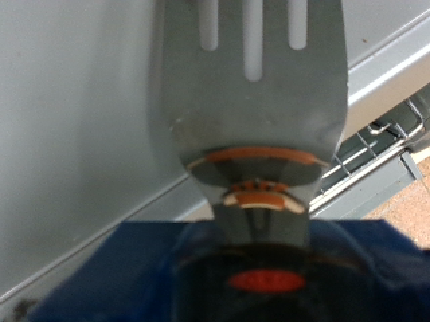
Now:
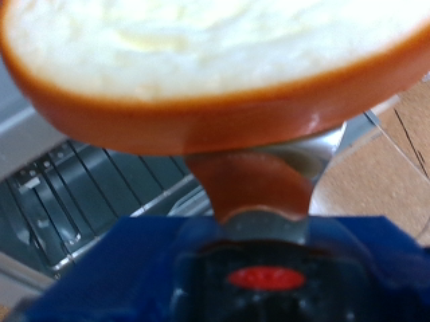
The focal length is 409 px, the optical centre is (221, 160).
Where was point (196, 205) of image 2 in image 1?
hidden
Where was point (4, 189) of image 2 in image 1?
out of view
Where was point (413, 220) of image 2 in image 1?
out of view
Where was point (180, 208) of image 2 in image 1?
hidden
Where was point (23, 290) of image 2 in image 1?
out of view
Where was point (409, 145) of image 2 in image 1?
out of view
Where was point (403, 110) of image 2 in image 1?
out of view
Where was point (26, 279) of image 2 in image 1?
out of view
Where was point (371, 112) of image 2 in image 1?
[413, 163]
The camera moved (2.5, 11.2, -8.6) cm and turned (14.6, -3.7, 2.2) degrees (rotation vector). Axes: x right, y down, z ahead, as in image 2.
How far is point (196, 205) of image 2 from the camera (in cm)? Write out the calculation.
Match in image 1: hidden, so can't triangulate
Depth ~ 32.5 cm
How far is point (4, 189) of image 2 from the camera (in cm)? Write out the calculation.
Match in image 1: out of view, so can't triangulate
Depth ~ 29.2 cm
